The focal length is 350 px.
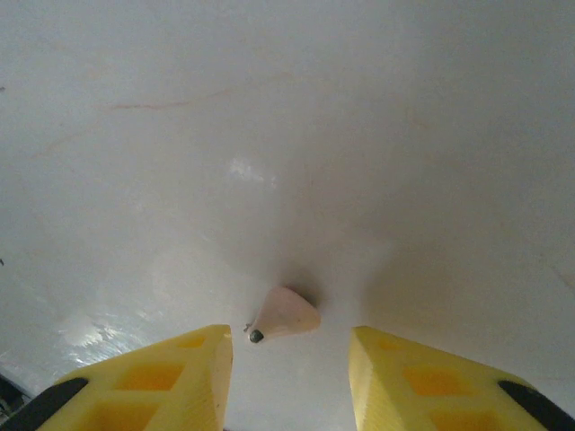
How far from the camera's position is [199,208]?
0.328 feet

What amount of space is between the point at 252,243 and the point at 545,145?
0.070 metres

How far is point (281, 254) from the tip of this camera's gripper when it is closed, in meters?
0.023

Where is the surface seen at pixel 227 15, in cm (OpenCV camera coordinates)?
(-1.2, -4.0, 7.1)

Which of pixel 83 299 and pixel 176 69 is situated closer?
pixel 176 69

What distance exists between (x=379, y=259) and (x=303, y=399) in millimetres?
71

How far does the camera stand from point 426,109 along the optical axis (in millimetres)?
65

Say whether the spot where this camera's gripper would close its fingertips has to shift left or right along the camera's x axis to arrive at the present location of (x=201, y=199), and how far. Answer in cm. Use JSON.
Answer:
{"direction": "left", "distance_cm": 2.5}

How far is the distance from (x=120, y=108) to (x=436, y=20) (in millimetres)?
78

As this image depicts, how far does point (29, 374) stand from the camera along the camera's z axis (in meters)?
0.241

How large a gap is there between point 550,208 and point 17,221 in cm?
17.9

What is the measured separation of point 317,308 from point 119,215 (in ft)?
0.232

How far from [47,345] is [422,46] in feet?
0.773

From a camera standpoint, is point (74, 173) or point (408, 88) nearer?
point (408, 88)

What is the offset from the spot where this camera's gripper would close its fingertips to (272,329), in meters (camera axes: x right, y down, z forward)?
(-0.005, -0.003, 0.000)

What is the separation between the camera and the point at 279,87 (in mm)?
74

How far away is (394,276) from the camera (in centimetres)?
8.6

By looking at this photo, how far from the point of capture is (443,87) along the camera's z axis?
62mm

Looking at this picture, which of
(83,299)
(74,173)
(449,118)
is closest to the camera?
(449,118)

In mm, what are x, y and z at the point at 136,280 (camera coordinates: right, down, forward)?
(-55, 25, 130)

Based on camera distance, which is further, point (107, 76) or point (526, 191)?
point (107, 76)

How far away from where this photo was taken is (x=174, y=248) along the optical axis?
11.3 centimetres

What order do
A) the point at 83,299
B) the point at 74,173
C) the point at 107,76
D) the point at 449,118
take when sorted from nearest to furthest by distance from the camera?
the point at 449,118, the point at 107,76, the point at 74,173, the point at 83,299

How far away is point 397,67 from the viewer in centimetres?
6.4

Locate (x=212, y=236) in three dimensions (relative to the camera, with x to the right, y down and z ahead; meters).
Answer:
(-0.021, 0.007, 0.103)

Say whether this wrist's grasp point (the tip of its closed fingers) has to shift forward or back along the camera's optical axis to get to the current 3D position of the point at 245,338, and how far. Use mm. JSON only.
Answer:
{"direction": "forward", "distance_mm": 28}

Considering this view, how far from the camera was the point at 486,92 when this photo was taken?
60 millimetres
